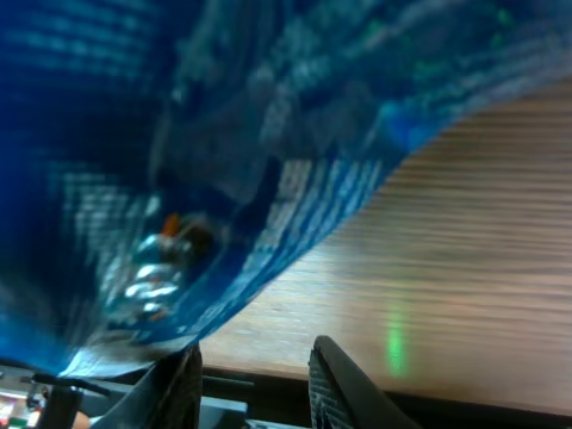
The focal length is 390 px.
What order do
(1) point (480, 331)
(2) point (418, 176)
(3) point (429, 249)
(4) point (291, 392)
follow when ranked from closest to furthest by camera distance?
(2) point (418, 176), (3) point (429, 249), (1) point (480, 331), (4) point (291, 392)

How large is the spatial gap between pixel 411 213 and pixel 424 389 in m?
0.18

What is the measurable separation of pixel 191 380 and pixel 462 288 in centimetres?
7.6

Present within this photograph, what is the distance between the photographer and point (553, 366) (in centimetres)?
15.9

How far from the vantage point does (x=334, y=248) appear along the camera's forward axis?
99 millimetres

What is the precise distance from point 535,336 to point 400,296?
5.3 cm

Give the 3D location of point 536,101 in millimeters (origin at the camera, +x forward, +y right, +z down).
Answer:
(57, 35, -16)

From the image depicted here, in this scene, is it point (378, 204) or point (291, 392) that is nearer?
point (378, 204)

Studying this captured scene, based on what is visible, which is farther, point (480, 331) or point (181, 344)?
point (480, 331)

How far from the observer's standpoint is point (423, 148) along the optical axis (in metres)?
0.07

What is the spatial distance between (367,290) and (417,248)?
0.096ft

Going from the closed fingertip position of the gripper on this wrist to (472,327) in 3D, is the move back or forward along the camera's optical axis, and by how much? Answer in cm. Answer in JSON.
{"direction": "forward", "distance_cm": 4.0}

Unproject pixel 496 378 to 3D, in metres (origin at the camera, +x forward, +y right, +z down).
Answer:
(0.183, 0.095, 0.075)

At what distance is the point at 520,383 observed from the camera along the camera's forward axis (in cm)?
18.5

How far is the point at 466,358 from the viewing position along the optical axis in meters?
0.16

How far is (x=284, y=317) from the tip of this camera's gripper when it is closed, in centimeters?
5.6

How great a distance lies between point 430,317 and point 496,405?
14.3 centimetres

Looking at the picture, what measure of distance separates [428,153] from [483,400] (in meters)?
0.22

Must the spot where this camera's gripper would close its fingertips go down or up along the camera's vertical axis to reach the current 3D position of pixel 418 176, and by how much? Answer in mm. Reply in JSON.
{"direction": "up", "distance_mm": 41}

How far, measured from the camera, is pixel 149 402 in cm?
6.0

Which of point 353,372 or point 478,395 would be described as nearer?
point 353,372

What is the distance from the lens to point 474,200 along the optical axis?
7.7cm

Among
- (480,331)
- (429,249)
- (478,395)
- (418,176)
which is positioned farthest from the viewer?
(478,395)

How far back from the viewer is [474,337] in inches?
5.66

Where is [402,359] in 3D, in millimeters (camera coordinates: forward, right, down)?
(178, 52, 65)

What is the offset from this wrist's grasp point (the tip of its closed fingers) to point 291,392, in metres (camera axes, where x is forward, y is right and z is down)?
(0.153, 0.011, 0.079)

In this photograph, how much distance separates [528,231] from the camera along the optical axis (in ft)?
0.28
